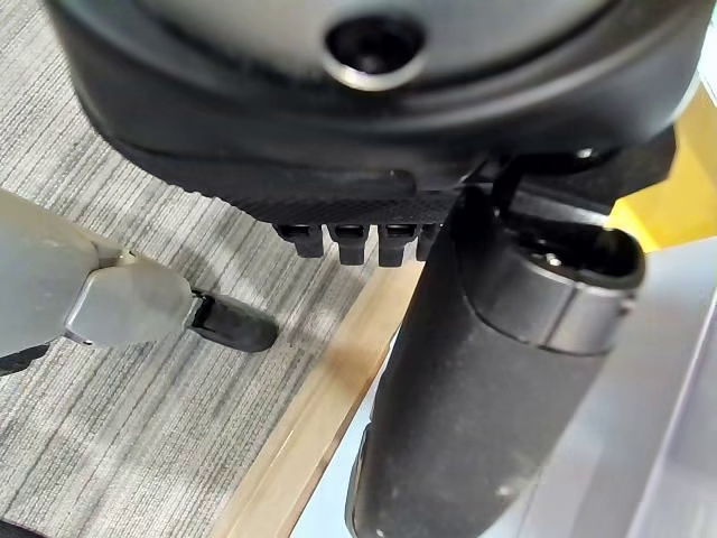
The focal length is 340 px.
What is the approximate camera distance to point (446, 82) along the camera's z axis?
44mm

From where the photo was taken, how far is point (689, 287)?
15.9cm

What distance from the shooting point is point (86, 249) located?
0.20 meters

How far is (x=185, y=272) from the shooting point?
478 millimetres

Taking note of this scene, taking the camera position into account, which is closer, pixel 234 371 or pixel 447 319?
pixel 447 319

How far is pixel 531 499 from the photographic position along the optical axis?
6.35 inches

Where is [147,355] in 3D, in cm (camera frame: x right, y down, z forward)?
(-31.2, 10.0, 46.7)

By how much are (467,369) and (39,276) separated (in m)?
0.22

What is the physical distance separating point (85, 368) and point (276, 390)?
0.25 metres

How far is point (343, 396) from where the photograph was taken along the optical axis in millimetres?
417

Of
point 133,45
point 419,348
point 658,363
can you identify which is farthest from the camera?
point 658,363

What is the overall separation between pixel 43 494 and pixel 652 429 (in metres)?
0.66

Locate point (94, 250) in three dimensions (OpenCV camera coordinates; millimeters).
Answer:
(-174, -20, 211)

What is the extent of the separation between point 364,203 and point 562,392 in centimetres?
6.1

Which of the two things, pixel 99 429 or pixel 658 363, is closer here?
pixel 658 363

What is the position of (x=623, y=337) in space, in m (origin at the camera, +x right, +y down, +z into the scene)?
(0.122, 0.027, 0.167)

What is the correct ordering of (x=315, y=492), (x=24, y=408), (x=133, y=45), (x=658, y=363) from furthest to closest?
(x=24, y=408) > (x=315, y=492) > (x=658, y=363) > (x=133, y=45)

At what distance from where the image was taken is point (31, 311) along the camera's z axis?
174mm

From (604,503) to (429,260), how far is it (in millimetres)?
146

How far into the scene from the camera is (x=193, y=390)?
1.577 feet

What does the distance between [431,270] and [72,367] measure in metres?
0.57

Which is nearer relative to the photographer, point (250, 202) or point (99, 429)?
point (250, 202)

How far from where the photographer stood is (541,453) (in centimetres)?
6.9
